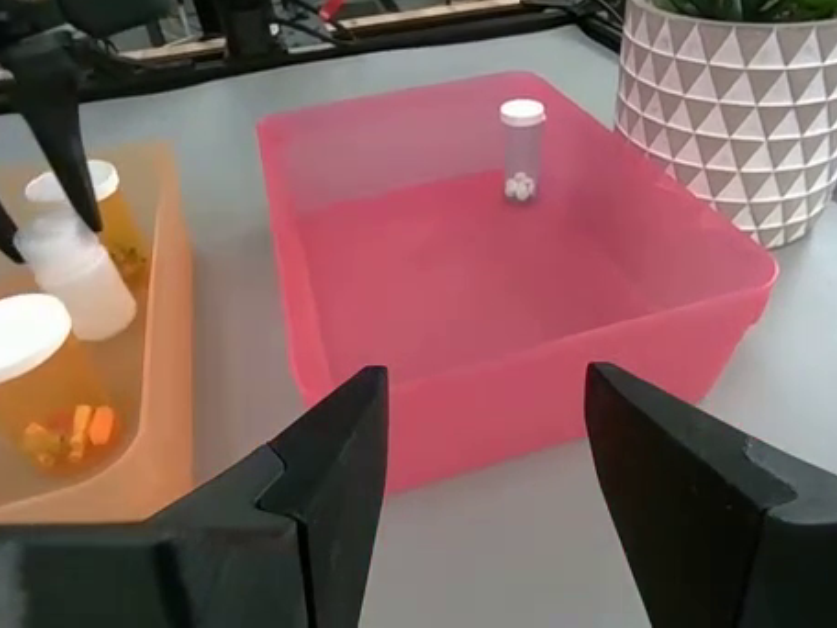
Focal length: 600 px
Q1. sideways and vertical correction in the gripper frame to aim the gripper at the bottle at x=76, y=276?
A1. You'd move 18.2 centimetres to the left and 3.5 centimetres down.

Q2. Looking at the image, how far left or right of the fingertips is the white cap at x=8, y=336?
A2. Around 17.4 centimetres to the left.

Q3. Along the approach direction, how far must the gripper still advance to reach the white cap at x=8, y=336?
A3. That'd be 10.6 centimetres.

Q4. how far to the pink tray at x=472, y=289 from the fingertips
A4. That's about 22.0 centimetres.

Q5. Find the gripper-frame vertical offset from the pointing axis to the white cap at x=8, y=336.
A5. You'd move 3.8 centimetres down.

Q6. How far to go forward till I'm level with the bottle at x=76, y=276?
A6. 16.5 centimetres.

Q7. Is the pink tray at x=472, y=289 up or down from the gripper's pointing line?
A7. Shift down.

